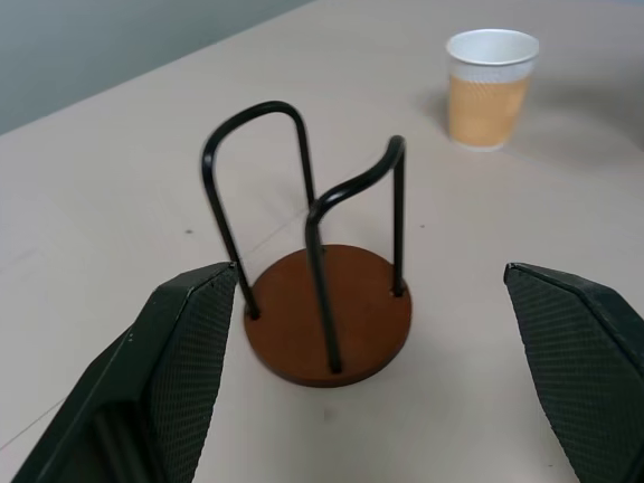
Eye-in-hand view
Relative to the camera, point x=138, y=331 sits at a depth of 6.8cm.
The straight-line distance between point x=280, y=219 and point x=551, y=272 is 27.3cm.
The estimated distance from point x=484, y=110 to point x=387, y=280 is 17.8cm.
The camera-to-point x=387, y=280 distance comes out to 28.1cm.
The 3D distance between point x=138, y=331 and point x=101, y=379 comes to 0.9cm.
